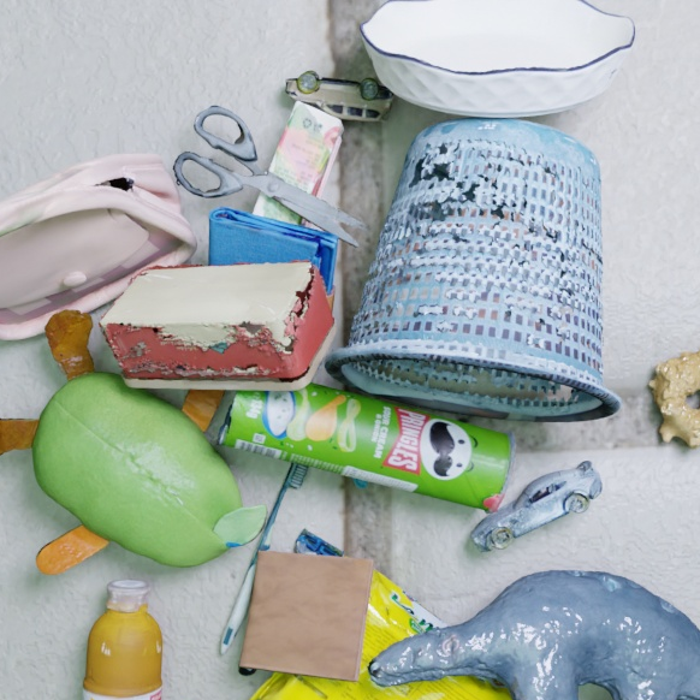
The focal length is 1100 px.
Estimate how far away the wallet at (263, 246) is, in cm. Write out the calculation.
Opposite edges: (208, 233), (336, 265)
Physical size ≈ 10.8 cm
Apparent size = √((336 − 208)² + (265 − 233)²) = 132 px
Distance from the camera = focal length × physical size ÷ apparent size = 1100 × 10.8 ÷ 132 = 90.0 cm
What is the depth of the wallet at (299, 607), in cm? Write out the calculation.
Opposite edges: (315, 555), (299, 674)
Physical size ≈ 10.0 cm
Apparent size = √((315 − 299)² + (674 − 555)²) = 120 px
Distance from the camera = focal length × physical size ÷ apparent size = 1100 × 10.0 ÷ 120 = 91.7 cm
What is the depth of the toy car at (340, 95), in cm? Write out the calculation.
Opposite edges: (285, 90), (392, 103)
Physical size ≈ 8.9 cm
Apparent size = √((392 − 285)² + (103 − 90)²) = 108 px
Distance from the camera = focal length × physical size ÷ apparent size = 1100 × 8.9 ÷ 108 = 90.6 cm
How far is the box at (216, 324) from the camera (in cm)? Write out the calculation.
Opposite edges: (100, 323), (333, 323)
Physical size ≈ 18.0 cm
Apparent size = 333 − 100 = 233 px
Distance from the camera = focal length × physical size ÷ apparent size = 1100 × 18.0 ÷ 233 = 85.0 cm
